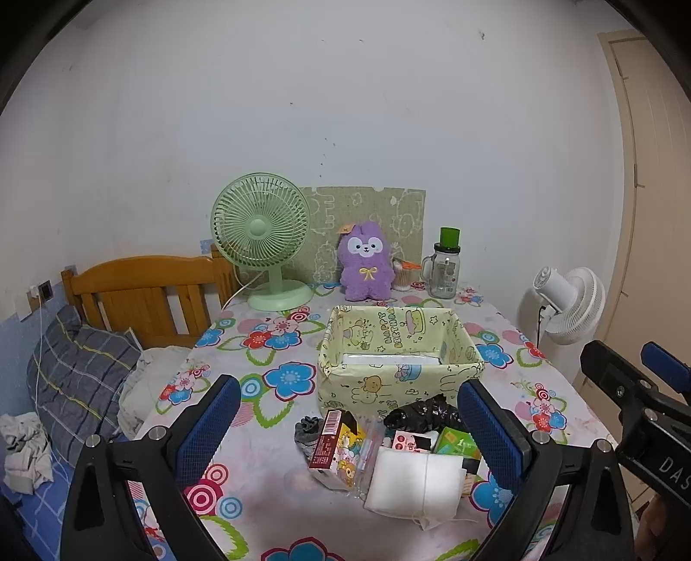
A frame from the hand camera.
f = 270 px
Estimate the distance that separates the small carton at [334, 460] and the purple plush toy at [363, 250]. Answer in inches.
21.1 inches

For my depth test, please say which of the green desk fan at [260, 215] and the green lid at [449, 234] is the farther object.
The green lid

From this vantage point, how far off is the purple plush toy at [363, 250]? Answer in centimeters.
66.4 centimeters

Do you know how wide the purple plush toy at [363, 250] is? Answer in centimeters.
12.4 centimeters

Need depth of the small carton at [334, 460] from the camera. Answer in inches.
8.0 inches

